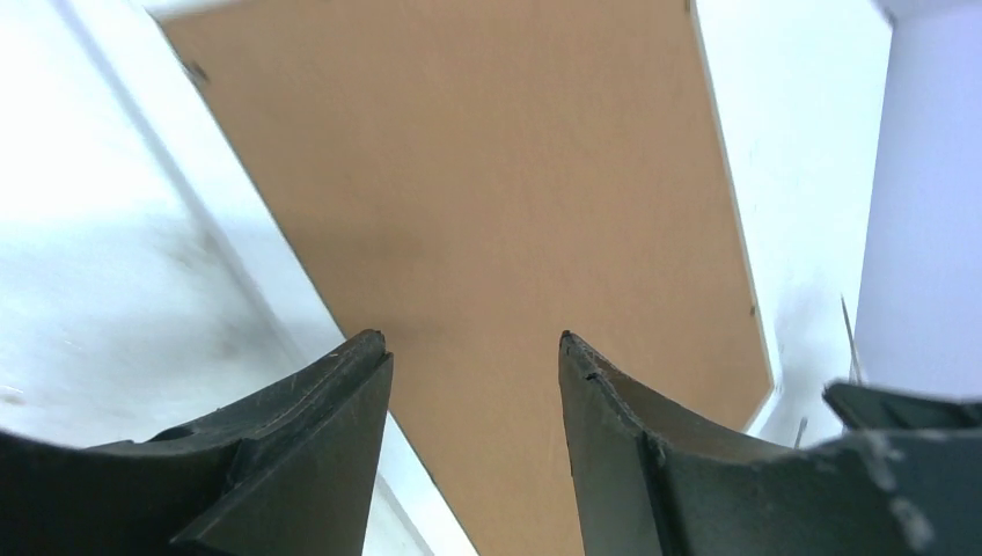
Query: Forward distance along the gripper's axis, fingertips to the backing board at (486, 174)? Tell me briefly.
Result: Around 0.117 m forward.
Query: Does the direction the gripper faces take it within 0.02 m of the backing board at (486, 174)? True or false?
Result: false
